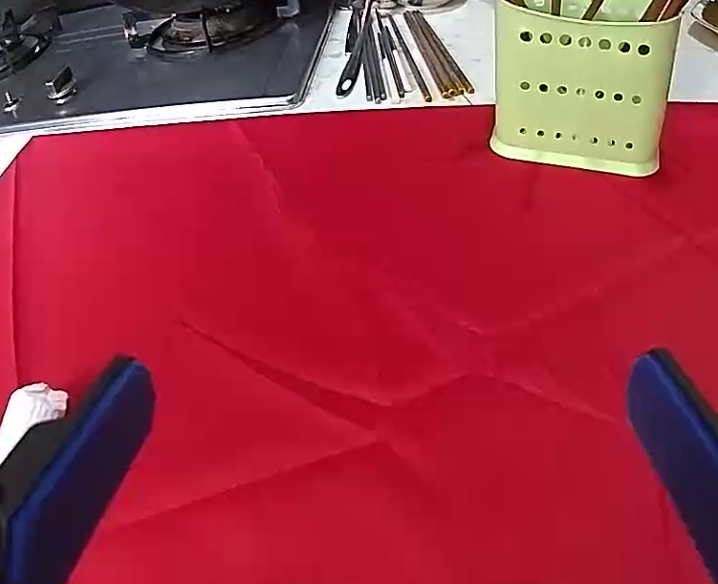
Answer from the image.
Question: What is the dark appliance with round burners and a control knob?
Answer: A gas hob

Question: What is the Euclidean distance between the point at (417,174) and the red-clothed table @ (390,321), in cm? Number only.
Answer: 15.1

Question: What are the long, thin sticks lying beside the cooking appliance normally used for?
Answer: Picking up food

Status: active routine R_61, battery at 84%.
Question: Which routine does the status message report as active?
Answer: R_61

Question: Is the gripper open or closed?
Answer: Open

